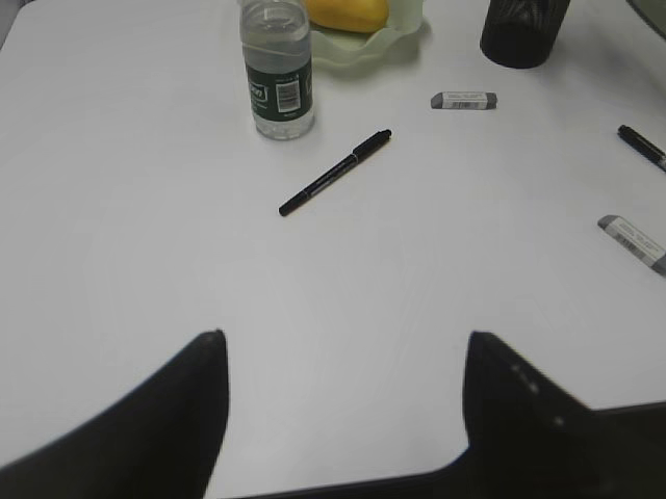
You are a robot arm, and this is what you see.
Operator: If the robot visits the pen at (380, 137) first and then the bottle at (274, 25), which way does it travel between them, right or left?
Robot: Left.
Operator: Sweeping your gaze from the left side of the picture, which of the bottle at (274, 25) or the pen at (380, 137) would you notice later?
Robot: The pen.
